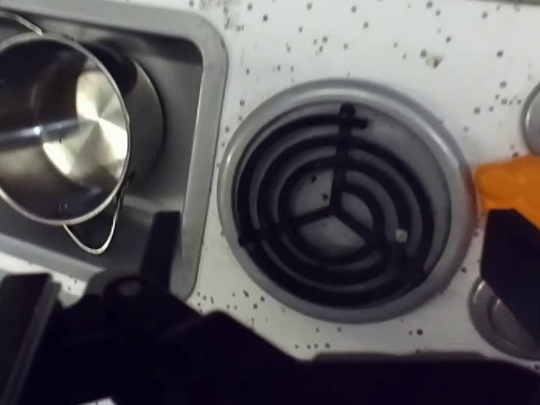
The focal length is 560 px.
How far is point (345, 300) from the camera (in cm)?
30.6
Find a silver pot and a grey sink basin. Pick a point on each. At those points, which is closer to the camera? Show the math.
Silver pot: pixel (65, 110), depth ≈ 40.8 cm
Grey sink basin: pixel (177, 30), depth ≈ 32.0 cm
Depths: 32.0 < 40.8
Closer to the camera: grey sink basin
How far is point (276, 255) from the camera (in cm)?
31.7
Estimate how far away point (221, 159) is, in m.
0.329
